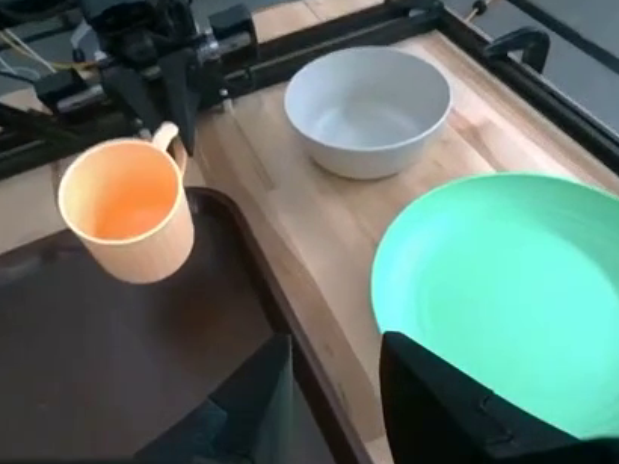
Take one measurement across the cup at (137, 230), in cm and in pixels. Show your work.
Physical size ≈ 10.9 cm
Edge pixels: (109, 140), (153, 280)
Size in the image = √((153 − 109)² + (280 − 140)²) = 147 px
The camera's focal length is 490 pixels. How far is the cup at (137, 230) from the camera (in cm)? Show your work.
Distance from the camera = focal length × physical size / size in the image = 490 × 10.9 / 147 = 36.3 cm
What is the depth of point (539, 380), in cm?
36.6
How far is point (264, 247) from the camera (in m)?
0.480
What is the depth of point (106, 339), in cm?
43.6
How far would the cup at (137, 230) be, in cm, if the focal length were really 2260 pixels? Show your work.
Distance from the camera = focal length × physical size / size in the image = 2260 × 10.9 / 147 = 167.6 cm
